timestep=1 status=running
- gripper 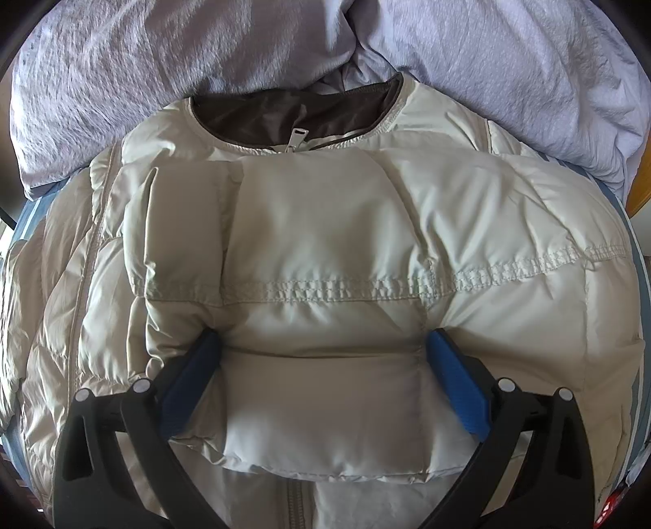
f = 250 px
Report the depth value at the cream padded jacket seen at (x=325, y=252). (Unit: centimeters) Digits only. 9.7
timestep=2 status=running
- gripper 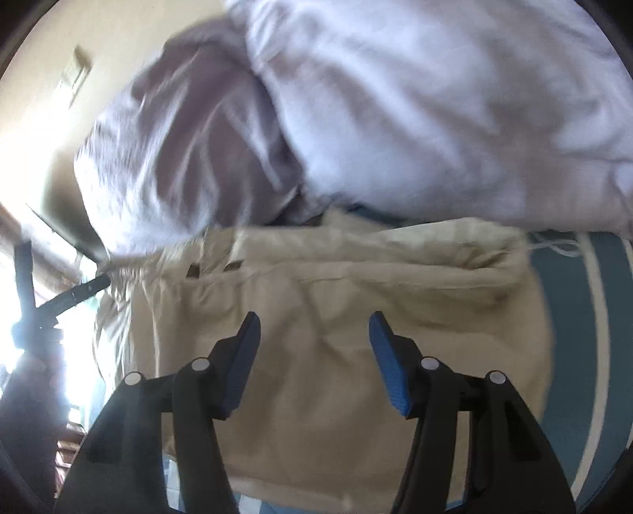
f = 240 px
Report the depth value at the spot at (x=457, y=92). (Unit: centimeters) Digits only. 12.7
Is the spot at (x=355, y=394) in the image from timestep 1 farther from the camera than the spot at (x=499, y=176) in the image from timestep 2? No.
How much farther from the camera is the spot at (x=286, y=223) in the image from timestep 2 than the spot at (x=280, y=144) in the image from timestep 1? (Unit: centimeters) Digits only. 18.1
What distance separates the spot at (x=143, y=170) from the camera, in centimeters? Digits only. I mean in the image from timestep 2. 27.0
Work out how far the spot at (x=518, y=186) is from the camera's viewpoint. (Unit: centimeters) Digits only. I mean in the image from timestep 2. 15.4
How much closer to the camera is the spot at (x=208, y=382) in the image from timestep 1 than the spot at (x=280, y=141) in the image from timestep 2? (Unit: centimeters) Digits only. 16.7
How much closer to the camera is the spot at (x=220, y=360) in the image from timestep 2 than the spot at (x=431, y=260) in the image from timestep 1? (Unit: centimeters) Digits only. 2.0
